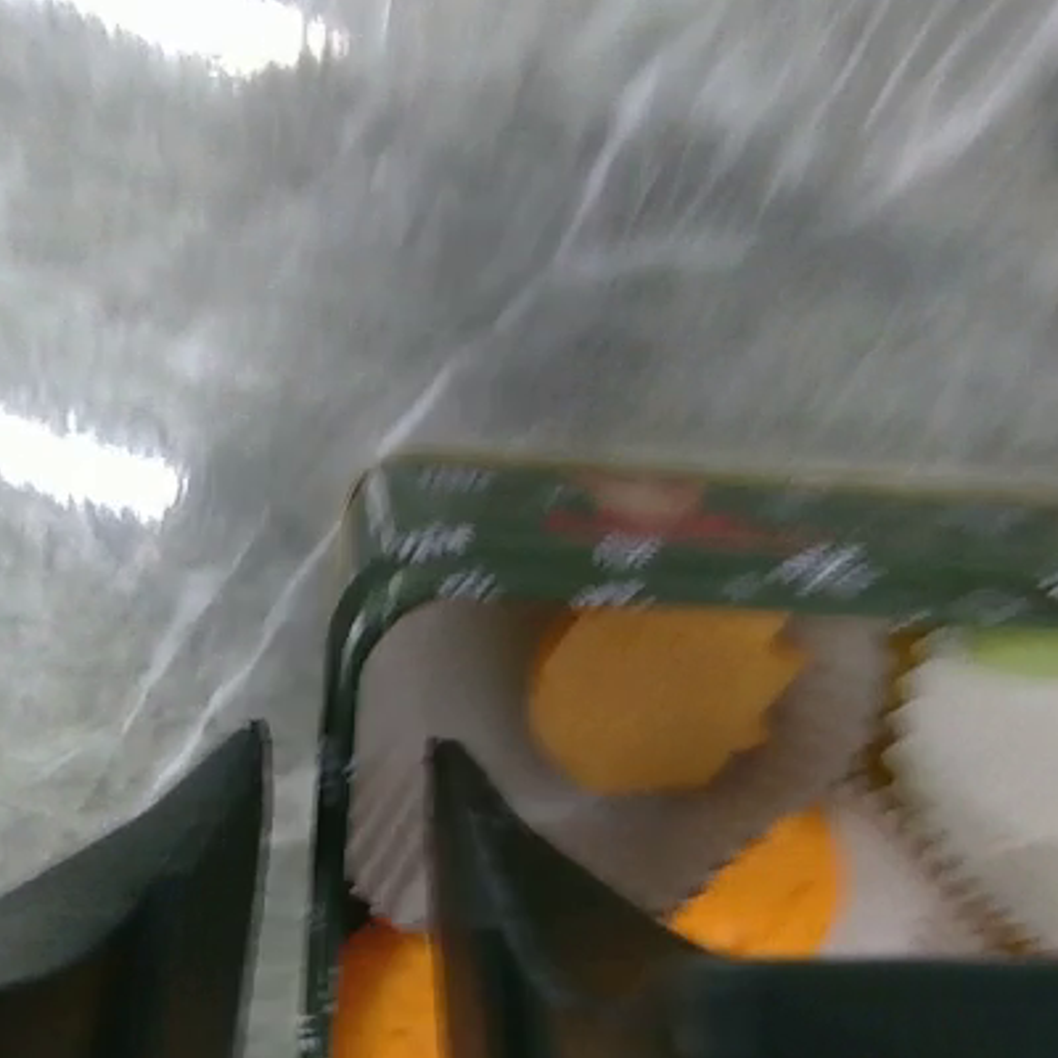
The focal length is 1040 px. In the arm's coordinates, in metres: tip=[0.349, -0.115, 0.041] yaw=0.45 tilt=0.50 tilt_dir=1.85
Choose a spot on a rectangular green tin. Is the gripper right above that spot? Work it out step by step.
Rectangular green tin: pixel (440, 527)
Spot straight below the gripper: (346, 756)
Error right in the image ≈ 0.012 m
Error up in the image ≈ 0.038 m
Image right, in the arm's axes = (cos(yaw), sin(yaw)) = (cos(0.45), sin(0.45)) = (0.900, 0.435)
Image up, in the arm's axes = (-sin(yaw), cos(yaw)) = (-0.435, 0.900)
Move = error right * image right + error up * image up = 0.012 * (0.900, 0.435) + 0.038 * (-0.435, 0.900) = (-0.006, 0.039) m
Goal = tip + move = (0.349, -0.115) + (-0.006, 0.039) = (0.343, -0.076) m
Distance to move = sqrt((-0.006)^2 + 0.039^2) = 0.039 m
Lined up (within 0.02 m)? 0.039 >= 0.02, so no
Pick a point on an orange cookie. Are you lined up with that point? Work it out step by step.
Orange cookie: pixel (646, 699)
Spot straight below the gripper: (346, 756)
Error right in the image ≈ 0.046 m
Error up in the image ≈ 0.006 m
Image right, in the arm's axes = (cos(yaw), sin(yaw)) = (cos(0.45), sin(0.45)) = (0.900, 0.435)
Image up, in the arm's axes = (-sin(yaw), cos(yaw)) = (-0.435, 0.900)
Move = error right * image right + error up * image up = 0.046 * (0.900, 0.435) + 0.006 * (-0.435, 0.900) = (0.039, 0.025) m
Goal = tip + move = (0.349, -0.115) + (0.039, 0.025) = (0.388, -0.090) m
Distance to move = sqrt(0.039^2 + 0.025^2) = 0.046 m
Lined up (within 0.02 m)? 0.046 >= 0.02, so no
